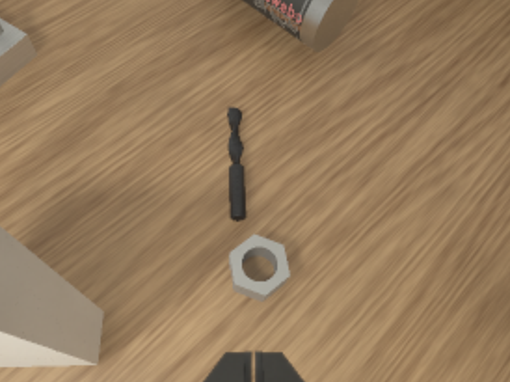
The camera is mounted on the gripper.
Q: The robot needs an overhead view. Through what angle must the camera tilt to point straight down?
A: 27 deg
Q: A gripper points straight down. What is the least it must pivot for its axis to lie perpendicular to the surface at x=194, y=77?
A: 0 deg
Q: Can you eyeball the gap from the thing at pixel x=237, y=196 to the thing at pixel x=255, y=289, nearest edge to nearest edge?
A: 19mm
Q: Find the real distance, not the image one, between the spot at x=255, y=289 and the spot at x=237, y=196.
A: 74mm
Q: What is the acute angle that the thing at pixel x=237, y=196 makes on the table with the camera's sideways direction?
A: 87 deg
